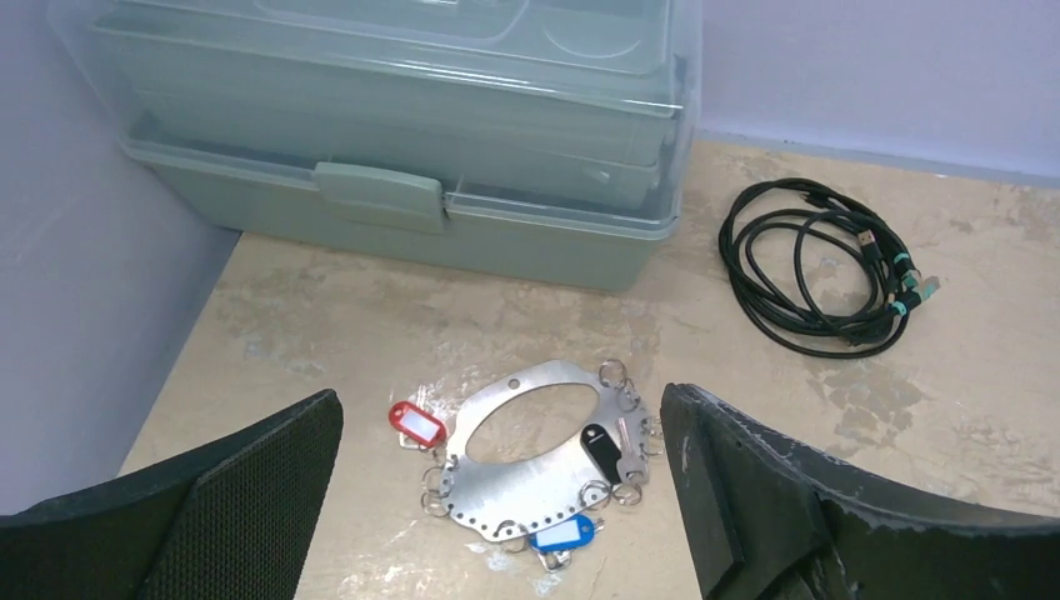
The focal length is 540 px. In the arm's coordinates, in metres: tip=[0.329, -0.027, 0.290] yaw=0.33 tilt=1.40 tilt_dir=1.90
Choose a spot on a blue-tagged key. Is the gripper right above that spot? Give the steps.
Blue-tagged key: at (564, 536)
Spot straight below the gripper: (512, 542)
Offset right in the picture ≈ 0.037 m
Offset up in the picture ≈ 0.003 m
Picture right, in the arm's axes = (cos(yaw), sin(yaw)) = (cos(0.33), sin(0.33)) = (0.946, 0.324)
Picture up, in the arm's axes = (-sin(yaw), cos(yaw)) = (-0.324, 0.946)
Move = offset right × picture right + offset up × picture up = 0.037 × (0.946, 0.324) + 0.003 × (-0.324, 0.946) = (0.034, 0.015) m
Target = tip + move = (0.329, -0.027) + (0.034, 0.015) = (0.363, -0.012) m
Distance to move = √(0.034² + 0.015²) = 0.037 m
Lined up (within 0.02 m)? 0.037 ≥ 0.02, so no
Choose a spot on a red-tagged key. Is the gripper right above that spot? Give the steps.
Red-tagged key: at (414, 421)
Spot straight below the gripper: (512, 542)
Offset right in the picture ≈ -0.078 m
Offset up in the picture ≈ 0.086 m
Picture right, in the arm's axes = (cos(yaw), sin(yaw)) = (cos(0.33), sin(0.33)) = (0.946, 0.324)
Picture up, in the arm's axes = (-sin(yaw), cos(yaw)) = (-0.324, 0.946)
Move = offset right × picture right + offset up × picture up = -0.078 × (0.946, 0.324) + 0.086 × (-0.324, 0.946) = (-0.102, 0.056) m
Target = tip + move = (0.329, -0.027) + (-0.102, 0.056) = (0.227, 0.029) m
Distance to move = √((-0.102)² + 0.056²) = 0.116 m
Lined up (within 0.02 m)? 0.116 ≥ 0.02, so no
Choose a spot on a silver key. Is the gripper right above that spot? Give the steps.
Silver key: at (630, 465)
Spot straight below the gripper: (512, 542)
Offset right in the picture ≈ 0.089 m
Offset up in the picture ≈ 0.054 m
Picture right, in the arm's axes = (cos(yaw), sin(yaw)) = (cos(0.33), sin(0.33)) = (0.946, 0.324)
Picture up, in the arm's axes = (-sin(yaw), cos(yaw)) = (-0.324, 0.946)
Move = offset right × picture right + offset up × picture up = 0.089 × (0.946, 0.324) + 0.054 × (-0.324, 0.946) = (0.067, 0.080) m
Target = tip + move = (0.329, -0.027) + (0.067, 0.080) = (0.396, 0.053) m
Distance to move = √(0.067² + 0.080²) = 0.104 m
Lined up (within 0.02 m)? 0.104 ≥ 0.02, so no
